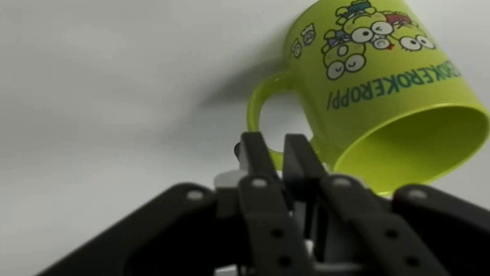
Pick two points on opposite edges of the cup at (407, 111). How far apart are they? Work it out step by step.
Physical span ~ 12.5 cm
Endpoints: (286, 40), (475, 151)
Apparent span = sqrt((475 - 286)**2 + (151 - 40)**2) = 219 px
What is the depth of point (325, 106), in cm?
25.0
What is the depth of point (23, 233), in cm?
44.8
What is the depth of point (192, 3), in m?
0.265
